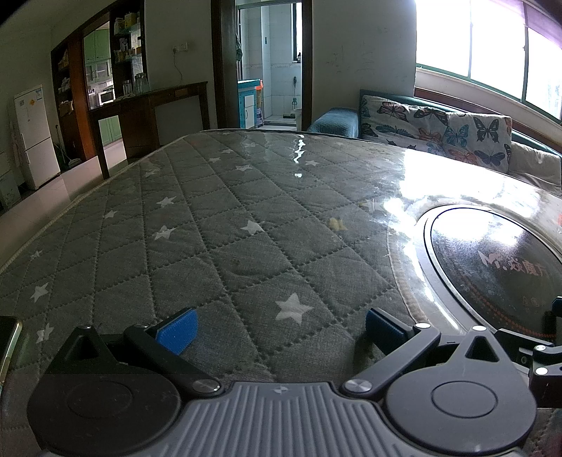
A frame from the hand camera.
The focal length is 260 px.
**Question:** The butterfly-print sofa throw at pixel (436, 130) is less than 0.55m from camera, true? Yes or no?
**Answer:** No.

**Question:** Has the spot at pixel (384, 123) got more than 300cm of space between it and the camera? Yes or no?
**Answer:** No.

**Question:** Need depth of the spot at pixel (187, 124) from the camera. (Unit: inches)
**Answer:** Depth: 85.2in.

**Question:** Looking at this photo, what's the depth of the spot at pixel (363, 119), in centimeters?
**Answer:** It's about 151.3cm away.

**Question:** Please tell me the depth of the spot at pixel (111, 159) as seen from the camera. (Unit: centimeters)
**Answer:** The camera is 284.5cm from the spot at pixel (111, 159).

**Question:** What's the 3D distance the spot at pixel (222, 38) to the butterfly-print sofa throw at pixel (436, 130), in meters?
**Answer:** It's about 1.835m.

